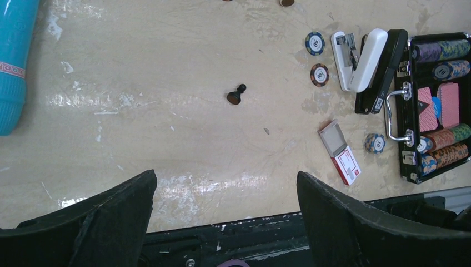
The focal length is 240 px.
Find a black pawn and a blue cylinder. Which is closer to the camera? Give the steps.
Black pawn: pixel (234, 94), depth ~ 34.1 cm
Blue cylinder: pixel (16, 30), depth ~ 23.4 cm
Compare the depths: 23.4 < 34.1
Closer to the camera: blue cylinder
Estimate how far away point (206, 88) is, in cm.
33.9
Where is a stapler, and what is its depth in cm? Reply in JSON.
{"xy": [345, 53], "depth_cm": 41.9}
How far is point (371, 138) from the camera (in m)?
0.46
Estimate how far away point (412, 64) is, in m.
0.46
